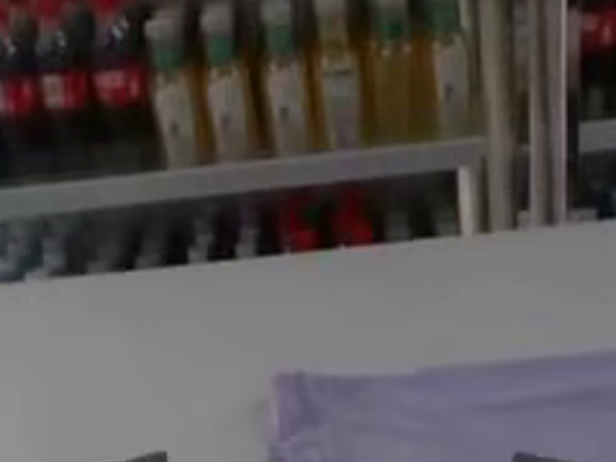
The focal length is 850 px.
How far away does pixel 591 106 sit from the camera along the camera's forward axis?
1.132 meters

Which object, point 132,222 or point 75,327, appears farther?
point 132,222

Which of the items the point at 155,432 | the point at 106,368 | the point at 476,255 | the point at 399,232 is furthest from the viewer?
the point at 399,232

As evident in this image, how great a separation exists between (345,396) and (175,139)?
748 millimetres

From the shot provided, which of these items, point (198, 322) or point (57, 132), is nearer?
point (198, 322)

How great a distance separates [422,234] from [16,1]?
0.657 m

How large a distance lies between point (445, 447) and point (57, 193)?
845 mm

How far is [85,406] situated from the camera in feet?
1.454

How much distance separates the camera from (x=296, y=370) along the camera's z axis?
44.8 centimetres

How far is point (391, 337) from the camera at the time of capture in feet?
1.582

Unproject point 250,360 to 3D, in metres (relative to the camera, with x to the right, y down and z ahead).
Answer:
(-0.033, 0.074, 0.475)

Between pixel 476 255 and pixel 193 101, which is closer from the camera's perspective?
pixel 476 255

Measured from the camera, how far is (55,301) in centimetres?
57.3

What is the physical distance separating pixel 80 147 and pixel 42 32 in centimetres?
15.4

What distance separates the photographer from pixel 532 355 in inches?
17.72

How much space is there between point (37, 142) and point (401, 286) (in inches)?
28.64

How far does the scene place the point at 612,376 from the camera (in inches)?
16.57

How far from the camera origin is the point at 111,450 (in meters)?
0.405

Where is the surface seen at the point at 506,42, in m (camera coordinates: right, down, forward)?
(0.243, -0.230, 1.042)

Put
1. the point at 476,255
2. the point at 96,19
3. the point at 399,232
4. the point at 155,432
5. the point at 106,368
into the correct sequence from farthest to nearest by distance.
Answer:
the point at 399,232 → the point at 96,19 → the point at 476,255 → the point at 106,368 → the point at 155,432

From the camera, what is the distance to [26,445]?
41.4 cm

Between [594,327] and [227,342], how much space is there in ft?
0.689

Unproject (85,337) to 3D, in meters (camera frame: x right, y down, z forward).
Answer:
(-0.138, 0.066, 0.519)
